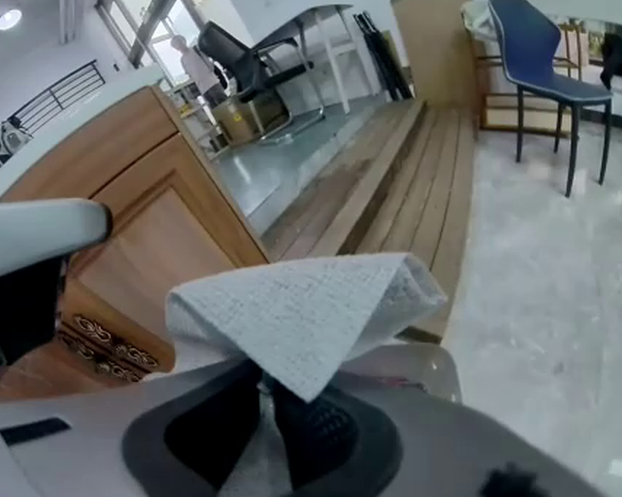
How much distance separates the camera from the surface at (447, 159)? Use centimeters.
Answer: 96.8 cm
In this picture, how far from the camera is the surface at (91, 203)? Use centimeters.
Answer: 7.5 cm
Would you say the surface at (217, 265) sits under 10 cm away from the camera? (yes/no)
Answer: No
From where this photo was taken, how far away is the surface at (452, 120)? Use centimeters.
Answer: 126.0 cm
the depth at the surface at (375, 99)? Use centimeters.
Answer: 154.9 cm
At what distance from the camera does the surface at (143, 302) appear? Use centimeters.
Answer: 24.0 cm
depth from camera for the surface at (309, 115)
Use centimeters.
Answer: 186.9 cm
